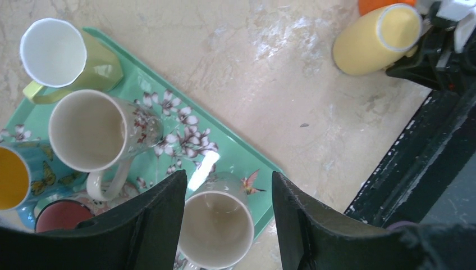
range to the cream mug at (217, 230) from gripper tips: 21 cm
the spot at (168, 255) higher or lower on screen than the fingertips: lower
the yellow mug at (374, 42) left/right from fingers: 17 cm to the right
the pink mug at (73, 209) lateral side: left
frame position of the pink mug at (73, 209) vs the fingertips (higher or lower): lower
